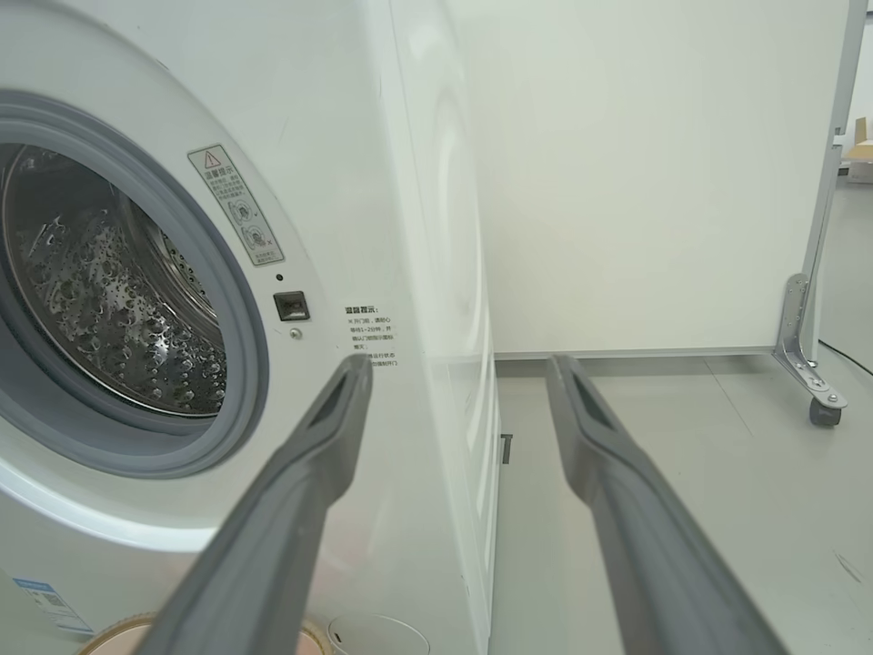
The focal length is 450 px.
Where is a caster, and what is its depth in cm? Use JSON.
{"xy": [824, 415], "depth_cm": 68.9}
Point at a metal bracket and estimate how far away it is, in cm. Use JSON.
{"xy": [787, 351], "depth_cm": 80.3}
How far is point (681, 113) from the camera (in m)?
0.671
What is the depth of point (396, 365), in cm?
27.5
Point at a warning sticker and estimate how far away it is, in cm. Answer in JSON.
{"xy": [371, 324], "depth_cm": 26.5}
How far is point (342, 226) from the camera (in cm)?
24.1
